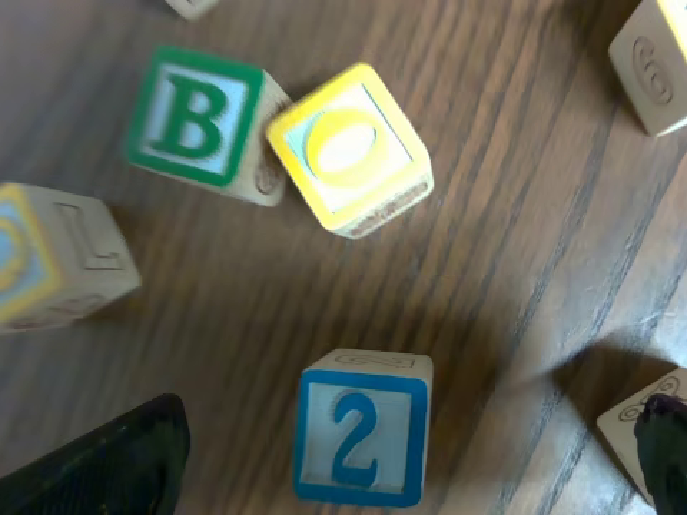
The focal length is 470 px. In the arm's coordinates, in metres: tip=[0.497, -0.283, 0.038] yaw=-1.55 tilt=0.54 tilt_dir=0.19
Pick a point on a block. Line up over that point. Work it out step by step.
Block: at (364, 388)
Spot straight below the gripper: (406, 413)
Error right in the image ~ -0.010 m
Error up in the image ~ 0.005 m
Image right, in the arm's axes = (cos(yaw), sin(yaw)) = (cos(-1.55), sin(-1.55)) = (0.021, -1.000)
Image up, in the arm's axes = (-sin(yaw), cos(yaw)) = (1.000, 0.021)
Move = error right * image right + error up * image up = -0.010 * (0.021, -1.000) + 0.005 * (1.000, 0.021) = (0.005, 0.010) m
New position = tip + move = (0.497, -0.283) + (0.005, 0.010) = (0.502, -0.273) m
Length of the move = sqrt(0.005**2 + 0.010**2) = 0.011 m
Lined up to begin with (within 0.02 m)? 0.011 < 0.02, so yes
